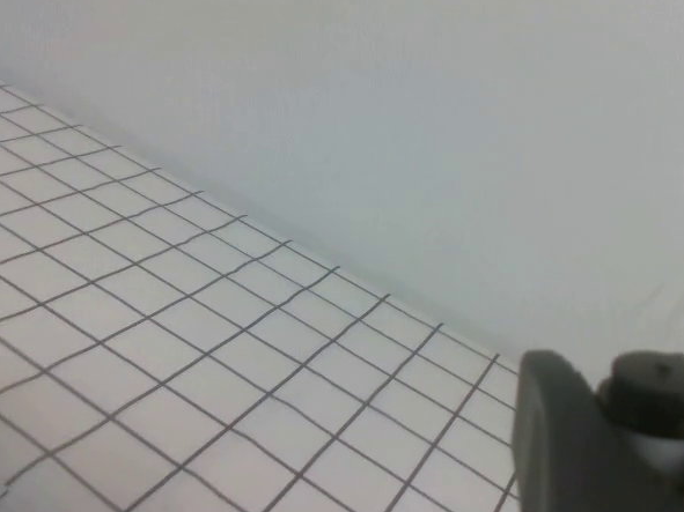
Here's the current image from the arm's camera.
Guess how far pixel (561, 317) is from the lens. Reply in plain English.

20.1 inches, roughly.

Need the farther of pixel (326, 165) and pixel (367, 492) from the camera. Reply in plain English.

Pixel (326, 165) is deeper.

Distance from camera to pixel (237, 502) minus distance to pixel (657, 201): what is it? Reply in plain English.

I'd say -4.2 inches.

